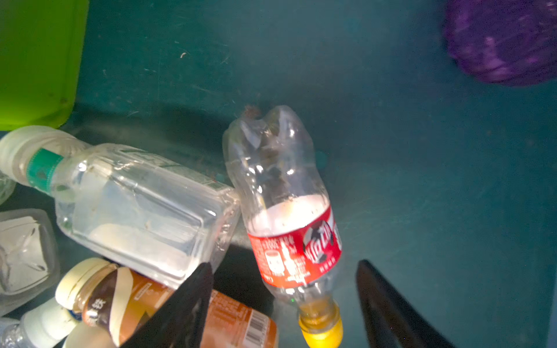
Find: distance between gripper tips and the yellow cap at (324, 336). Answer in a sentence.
Distance from the claw tips to the yellow cap at (324, 336) is estimated at 6.5 centimeters.
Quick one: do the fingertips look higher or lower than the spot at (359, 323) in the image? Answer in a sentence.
The fingertips are higher in the image.
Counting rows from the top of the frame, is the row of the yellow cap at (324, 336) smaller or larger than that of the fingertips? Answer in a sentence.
The row number is larger for the yellow cap at (324, 336).
